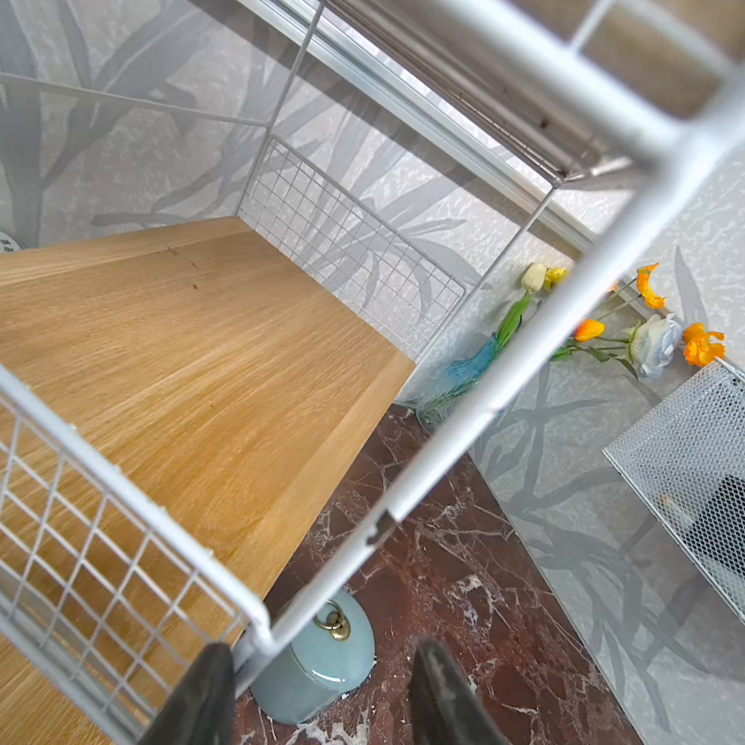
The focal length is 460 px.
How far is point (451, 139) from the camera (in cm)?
54.2
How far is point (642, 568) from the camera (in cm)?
71.2
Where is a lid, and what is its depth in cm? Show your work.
Location: (333, 649)
Edges: (309, 677), (367, 619)
Span in pixels = sqrt((367 - 309)^2 + (677 - 619)^2) = 82 px
Real span ≈ 6.6 cm
Distance = focal length * real span / span in pixels = 460 * 6.6 / 82 = 37.0 cm
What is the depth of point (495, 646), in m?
0.580
